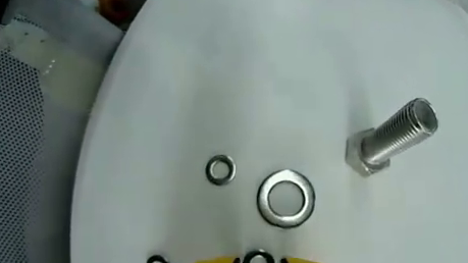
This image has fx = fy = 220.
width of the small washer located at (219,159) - 19 mm
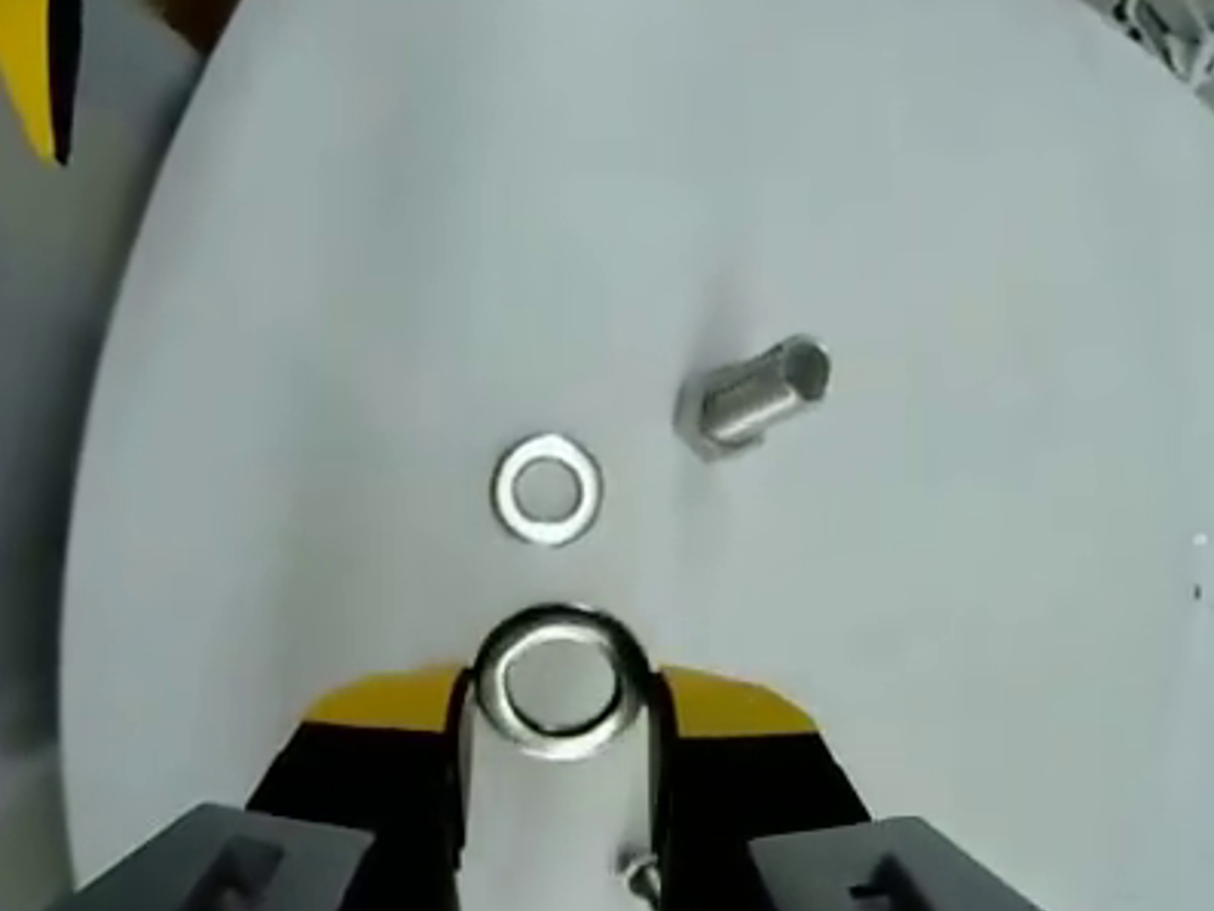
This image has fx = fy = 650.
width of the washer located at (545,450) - 35 mm
